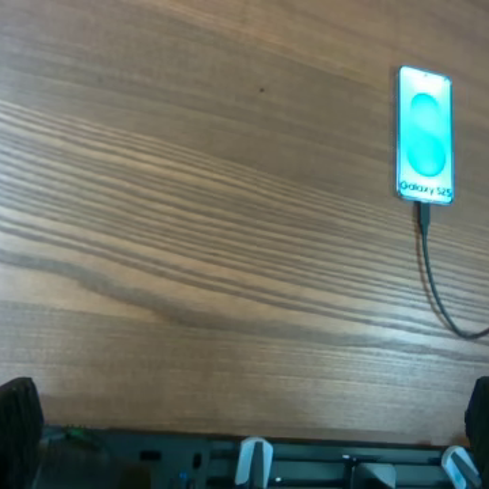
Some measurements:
Query: How far does the TCP still need to travel forward to reach the level of the phone at (424, 143) in inches?
Result: 15.5 inches
Query: From the jaws, how far left or right is the phone at (424, 143) in inches?
Result: 6.9 inches right
